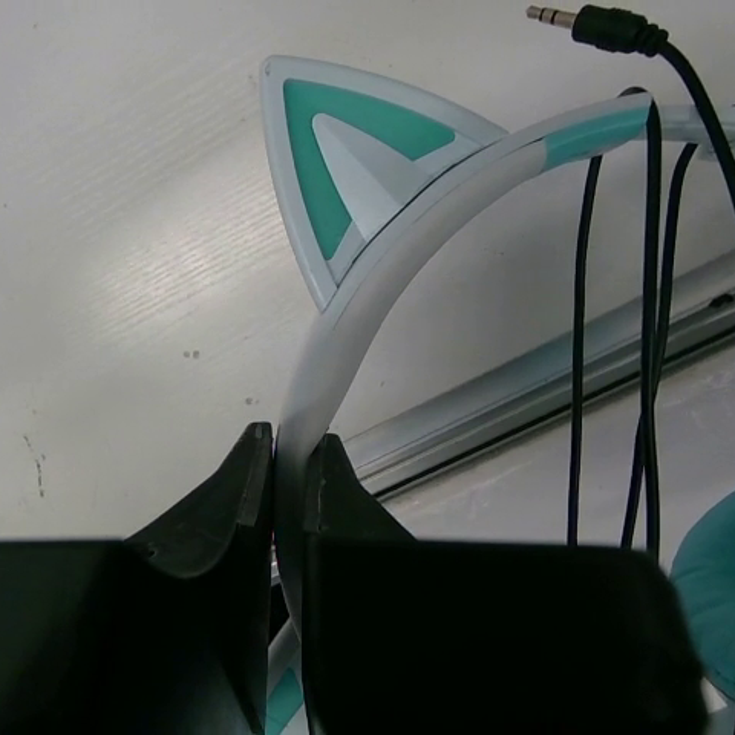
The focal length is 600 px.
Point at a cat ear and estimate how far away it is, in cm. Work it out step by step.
Pixel: (359, 141)
Opposite edges: (264, 65), (401, 209)
Size in pixels = √((401 − 264)² + (209 − 65)²) = 199 px
Physical size ≈ 4.1 cm
Depth = focal length × physical size ÷ size in pixels = 600 × 4.1 ÷ 199 = 12.4 cm
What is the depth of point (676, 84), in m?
0.27
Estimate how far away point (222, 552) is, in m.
0.07
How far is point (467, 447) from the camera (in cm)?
33.1
